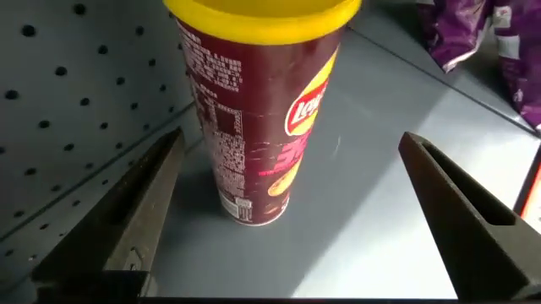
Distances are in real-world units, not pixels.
The distance separating the spot at pixel (x=472, y=105) and the spot at pixel (x=433, y=252) is roughly 0.21 meters.
In the real scene, the spot at pixel (x=429, y=216) and the spot at pixel (x=40, y=99) are separated by 0.19 meters, point to point.
The spot at pixel (x=429, y=216) lies at roughly 0.10 meters from the camera.
From the viewpoint of this photo, the spot at pixel (x=40, y=99) is 0.15 meters away.
